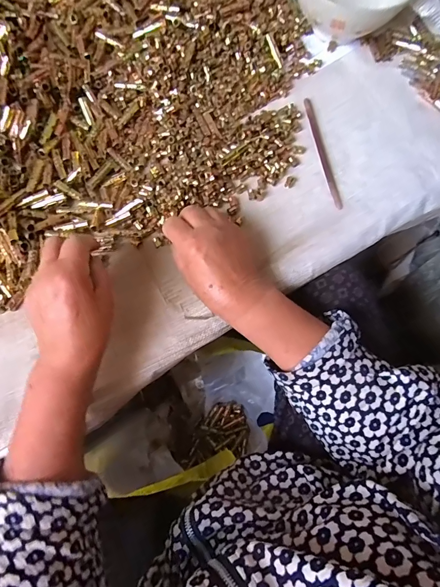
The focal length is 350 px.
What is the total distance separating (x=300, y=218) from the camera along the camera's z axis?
395mm

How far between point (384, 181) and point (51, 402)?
1.321 ft

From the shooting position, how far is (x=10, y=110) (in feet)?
1.332

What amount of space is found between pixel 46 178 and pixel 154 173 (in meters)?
0.121

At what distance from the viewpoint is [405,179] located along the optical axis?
391 millimetres

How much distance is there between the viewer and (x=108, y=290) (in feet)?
1.090

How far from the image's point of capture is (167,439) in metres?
0.638

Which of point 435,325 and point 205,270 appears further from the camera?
point 435,325

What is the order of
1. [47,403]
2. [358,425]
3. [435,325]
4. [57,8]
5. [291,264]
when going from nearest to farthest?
1. [47,403]
2. [358,425]
3. [291,264]
4. [57,8]
5. [435,325]

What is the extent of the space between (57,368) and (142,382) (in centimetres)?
9.9

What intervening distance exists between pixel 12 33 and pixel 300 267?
0.454m

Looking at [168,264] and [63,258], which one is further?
[168,264]

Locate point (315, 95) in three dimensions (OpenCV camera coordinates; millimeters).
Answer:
(120, -248, 434)

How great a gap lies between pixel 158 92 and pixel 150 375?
34.0 centimetres

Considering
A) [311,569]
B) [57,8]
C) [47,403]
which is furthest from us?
[57,8]

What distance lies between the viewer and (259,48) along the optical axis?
0.435 meters

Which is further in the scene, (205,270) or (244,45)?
(244,45)

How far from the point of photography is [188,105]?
42.9 centimetres

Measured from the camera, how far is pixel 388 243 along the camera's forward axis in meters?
0.669

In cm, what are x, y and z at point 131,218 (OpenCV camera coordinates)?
(-10.1, -8.5, 39.5)

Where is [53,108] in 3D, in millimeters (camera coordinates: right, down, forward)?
(-207, -230, 432)

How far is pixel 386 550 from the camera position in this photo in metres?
0.231

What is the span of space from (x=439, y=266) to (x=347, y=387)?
43.0cm
